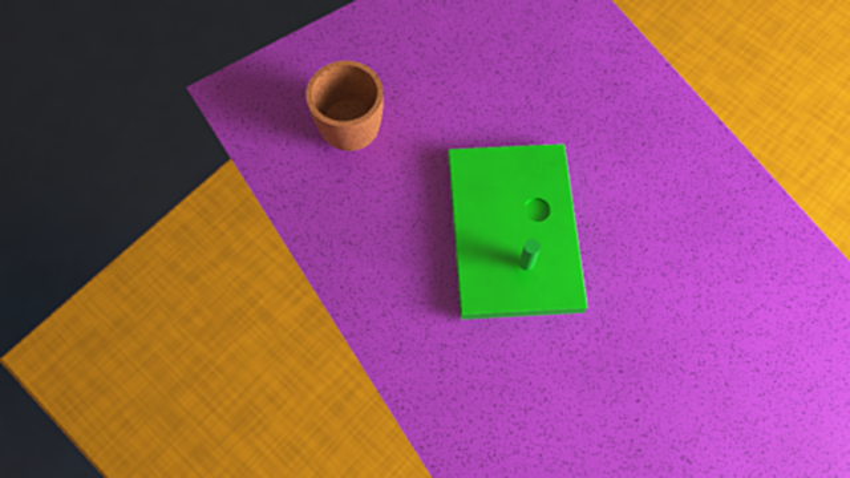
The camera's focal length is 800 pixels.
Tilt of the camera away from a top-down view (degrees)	22°
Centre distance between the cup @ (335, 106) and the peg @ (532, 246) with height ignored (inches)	6 inches
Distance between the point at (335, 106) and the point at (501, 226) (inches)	5 inches
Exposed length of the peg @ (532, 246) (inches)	1 inch
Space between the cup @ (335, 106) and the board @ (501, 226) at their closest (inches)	2 inches
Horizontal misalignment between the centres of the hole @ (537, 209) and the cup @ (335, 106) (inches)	5 inches
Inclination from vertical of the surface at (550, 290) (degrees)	90°
